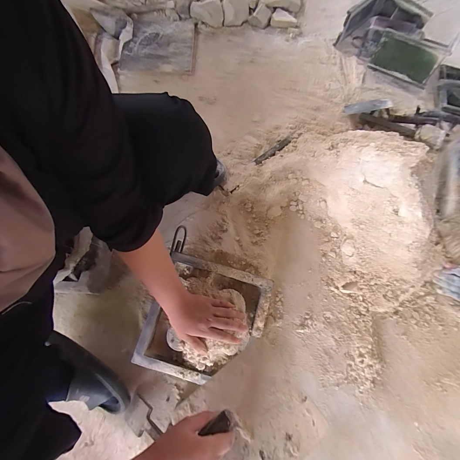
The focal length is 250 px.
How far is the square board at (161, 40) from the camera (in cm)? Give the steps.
Endpoints: (122, 49), (194, 49)
True size: about 26.2 cm
Size in pixels = 194 - 122 = 72 px
Depth = focal length * true size / size in pixels = 250 * 26.2 / 72 = 91.0 cm
